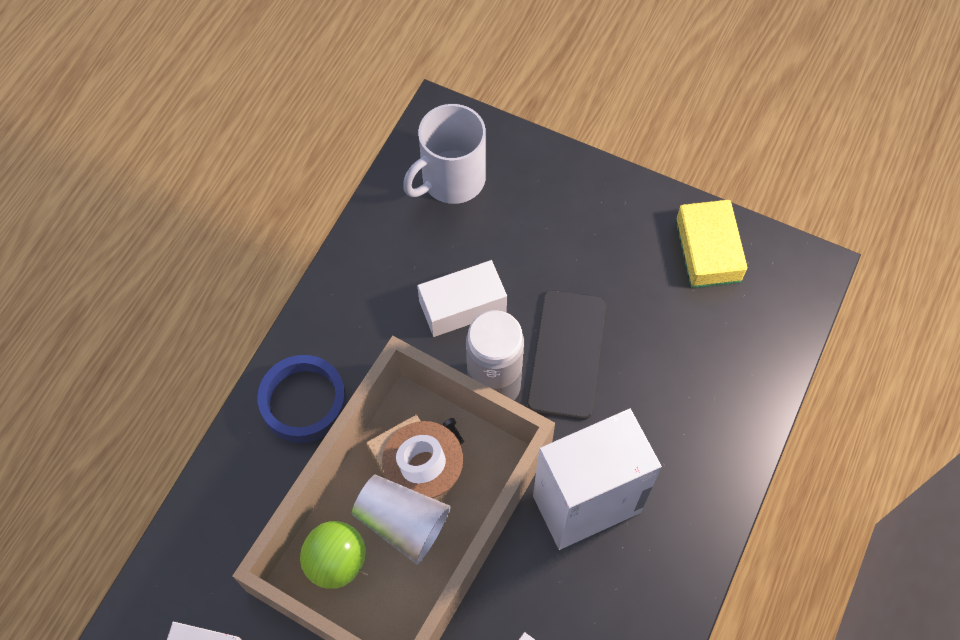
the cup @ (401, 516) distance from the box @ (594, 478): 0.21 m.
farther object (point (776, 135) | the cup @ (401, 516)): Point (776, 135).
lens-to-point (484, 91) distance: 2.47 m.
